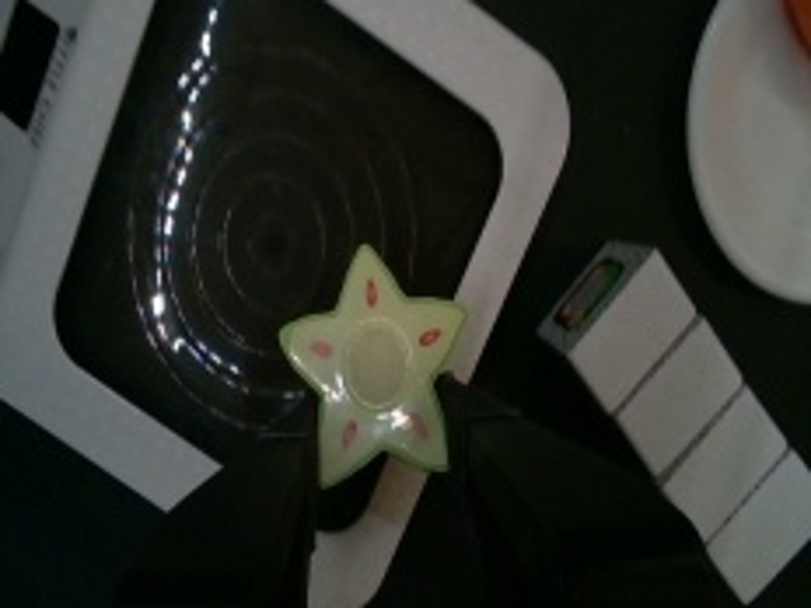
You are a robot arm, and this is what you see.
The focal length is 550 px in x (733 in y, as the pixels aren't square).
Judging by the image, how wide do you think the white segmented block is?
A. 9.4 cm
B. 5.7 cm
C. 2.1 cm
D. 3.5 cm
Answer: C
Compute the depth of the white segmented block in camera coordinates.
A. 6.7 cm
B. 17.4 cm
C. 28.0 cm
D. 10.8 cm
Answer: B
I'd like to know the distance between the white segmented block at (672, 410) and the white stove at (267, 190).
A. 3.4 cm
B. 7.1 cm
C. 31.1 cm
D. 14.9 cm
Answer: D
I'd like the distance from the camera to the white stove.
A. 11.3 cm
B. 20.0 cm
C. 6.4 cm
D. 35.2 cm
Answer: B
